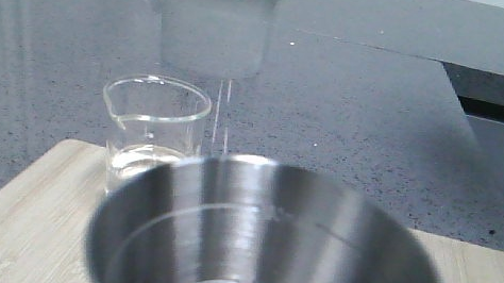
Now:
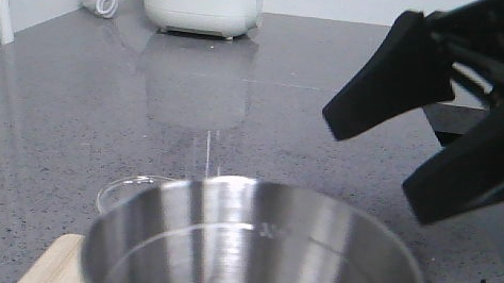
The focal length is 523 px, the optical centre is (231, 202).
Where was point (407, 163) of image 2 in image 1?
[425, 117]
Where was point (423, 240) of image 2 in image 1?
[434, 189]
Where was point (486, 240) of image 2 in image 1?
[498, 196]
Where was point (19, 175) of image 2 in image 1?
[25, 84]
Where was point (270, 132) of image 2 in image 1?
[286, 74]
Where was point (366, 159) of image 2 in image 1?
[383, 108]
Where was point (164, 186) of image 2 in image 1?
moved
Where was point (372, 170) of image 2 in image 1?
[388, 120]
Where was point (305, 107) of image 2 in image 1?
[325, 54]
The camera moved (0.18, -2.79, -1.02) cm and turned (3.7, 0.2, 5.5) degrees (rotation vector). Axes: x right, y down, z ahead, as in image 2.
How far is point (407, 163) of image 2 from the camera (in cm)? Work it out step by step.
In image 1: (425, 117)
Lens distortion: small
With the camera's turn undone = (425, 117) rotated by (-3.7, -0.2, -5.5) degrees = (414, 134)
Disparity in y = 134 − 163 = -29 px
Pixels from centre = 134 − 202 = -68 px
Depth = (focal length × move down − pixels from centre × move ahead) / disparity = (523 × (-2.79) − (-68) × (-1.02)) / (-29) = (-1459.17 − 69.36) / (-29) = -1528.53 / (-29) = 52.7 cm
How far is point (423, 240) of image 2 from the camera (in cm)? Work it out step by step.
In image 1: (434, 189)
Lens distortion: small
With the camera's turn undone = (434, 189) rotated by (-3.7, -0.2, -5.5) degrees = (431, 203)
Disparity in y = 203 − 240 = -37 px
Pixels from centre = 203 − 202 = 1 px
Depth = (focal length × move down − pixels from centre × move ahead) / disparity = (523 × (-2.79) − 1 × (-1.02)) / (-37) = (-1459.17 − (-1.02)) / (-37) = -1458.15 / (-37) = 39.4 cm
